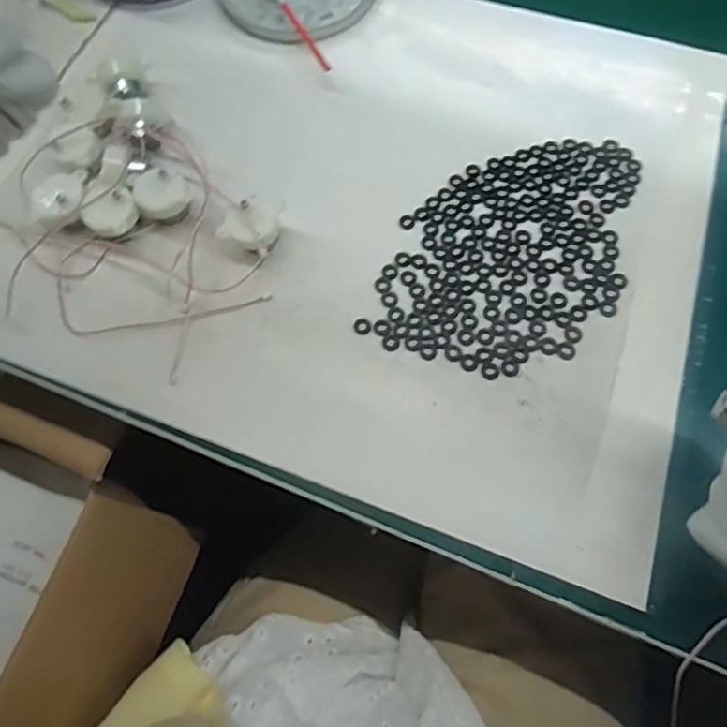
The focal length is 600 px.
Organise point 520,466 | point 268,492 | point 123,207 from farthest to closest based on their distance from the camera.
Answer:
point 268,492, point 123,207, point 520,466

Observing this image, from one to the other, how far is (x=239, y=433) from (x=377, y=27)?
316 millimetres

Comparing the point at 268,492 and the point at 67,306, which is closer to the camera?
the point at 67,306

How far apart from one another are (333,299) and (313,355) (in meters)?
0.037

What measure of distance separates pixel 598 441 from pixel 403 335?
0.121 metres

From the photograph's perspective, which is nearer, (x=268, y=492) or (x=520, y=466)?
(x=520, y=466)

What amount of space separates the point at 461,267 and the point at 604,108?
6.39 inches

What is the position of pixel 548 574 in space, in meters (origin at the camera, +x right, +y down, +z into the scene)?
(0.092, 0.101, 0.314)

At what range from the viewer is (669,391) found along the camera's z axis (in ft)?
1.104

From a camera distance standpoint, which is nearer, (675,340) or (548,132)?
(675,340)

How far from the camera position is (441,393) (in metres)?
0.343

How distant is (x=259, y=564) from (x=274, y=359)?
0.244 meters

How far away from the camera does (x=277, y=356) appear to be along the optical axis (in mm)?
357

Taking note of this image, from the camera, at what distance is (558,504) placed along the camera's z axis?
32.3 cm

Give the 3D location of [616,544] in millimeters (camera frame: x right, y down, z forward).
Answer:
(128, 88, 317)

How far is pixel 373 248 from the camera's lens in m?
0.374

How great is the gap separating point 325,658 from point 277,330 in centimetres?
22.9

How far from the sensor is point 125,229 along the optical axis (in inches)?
14.57

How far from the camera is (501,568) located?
0.318 metres

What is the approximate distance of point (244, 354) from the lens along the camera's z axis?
1.172 ft

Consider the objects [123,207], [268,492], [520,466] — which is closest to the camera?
[520,466]

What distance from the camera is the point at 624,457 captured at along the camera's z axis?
328 millimetres

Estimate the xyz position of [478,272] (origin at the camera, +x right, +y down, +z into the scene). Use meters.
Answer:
(0.072, -0.059, 0.366)
